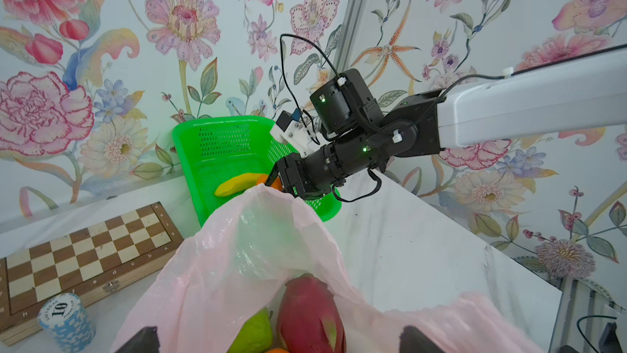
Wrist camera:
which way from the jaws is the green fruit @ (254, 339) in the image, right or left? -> left
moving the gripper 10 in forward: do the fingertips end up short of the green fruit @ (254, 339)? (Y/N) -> N
